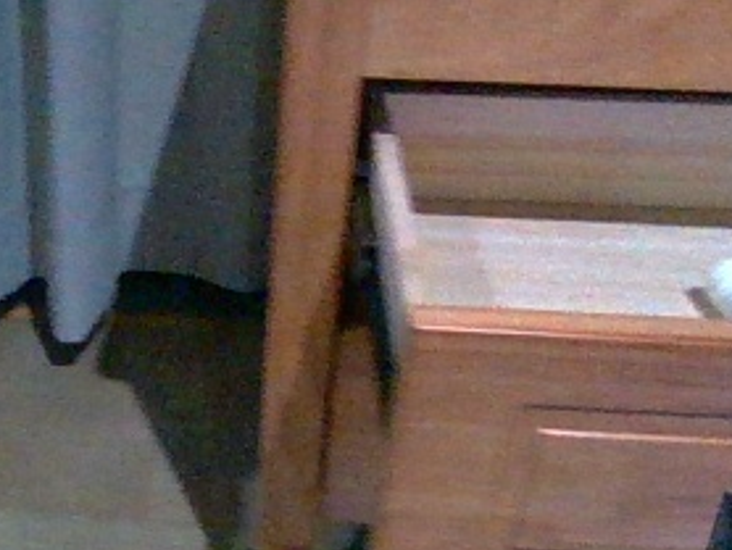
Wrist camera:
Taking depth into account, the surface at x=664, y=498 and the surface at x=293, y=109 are 24.5 cm apart.
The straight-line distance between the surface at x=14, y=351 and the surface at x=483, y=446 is 66.6 cm.
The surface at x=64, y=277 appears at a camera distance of 92.4 cm.
